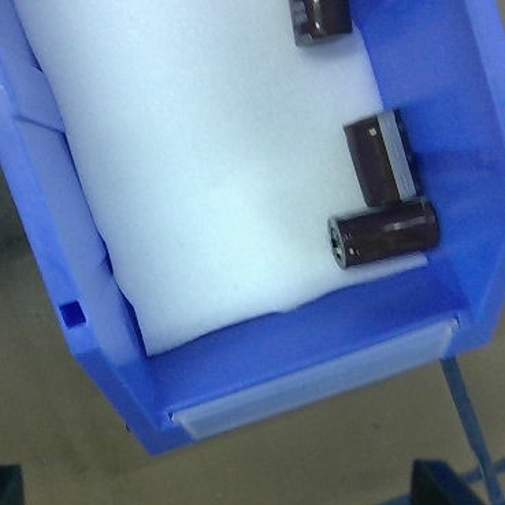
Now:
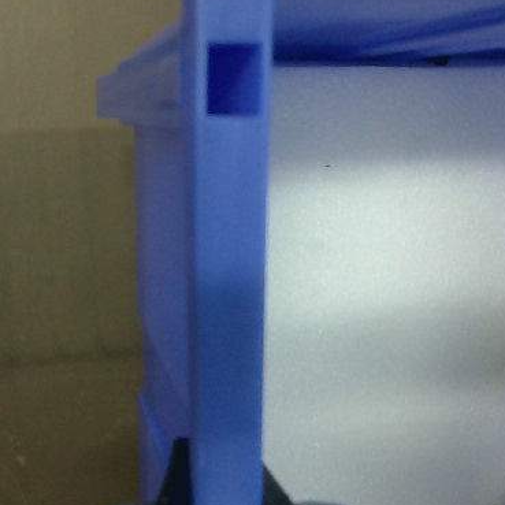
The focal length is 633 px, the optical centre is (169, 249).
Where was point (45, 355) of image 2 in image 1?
hidden
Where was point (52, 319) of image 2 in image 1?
hidden
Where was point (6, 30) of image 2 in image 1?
out of view
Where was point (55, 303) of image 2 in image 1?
hidden
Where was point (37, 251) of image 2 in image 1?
hidden
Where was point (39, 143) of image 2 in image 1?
hidden
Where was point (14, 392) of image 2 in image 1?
hidden
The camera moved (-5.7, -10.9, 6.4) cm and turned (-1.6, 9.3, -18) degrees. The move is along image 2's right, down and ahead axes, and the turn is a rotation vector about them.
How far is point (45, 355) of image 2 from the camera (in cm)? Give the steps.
Match in image 1: hidden, so can't triangulate
Depth by eye ≈ 30.6 cm
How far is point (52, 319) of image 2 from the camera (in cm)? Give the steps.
Match in image 1: hidden, so can't triangulate
Depth by eye ≈ 30.3 cm
